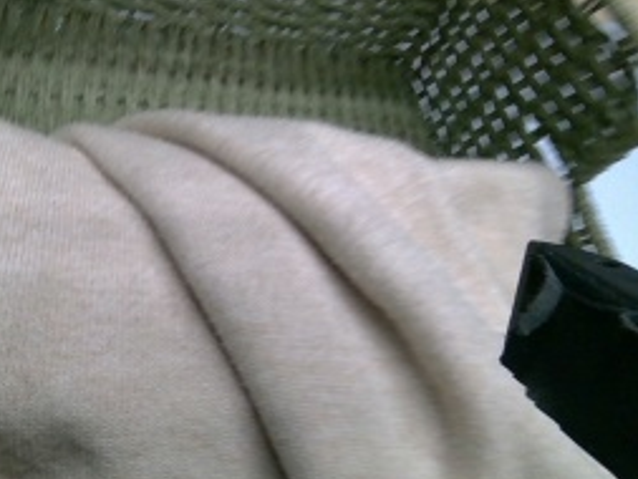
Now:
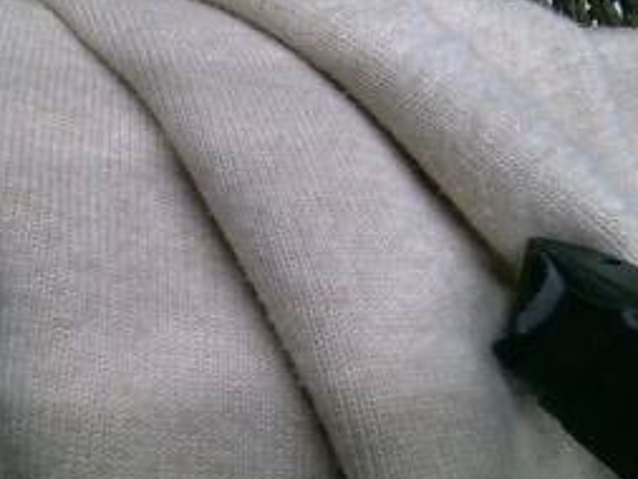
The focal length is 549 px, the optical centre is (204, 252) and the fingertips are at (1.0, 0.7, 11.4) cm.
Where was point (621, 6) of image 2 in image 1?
[489, 138]
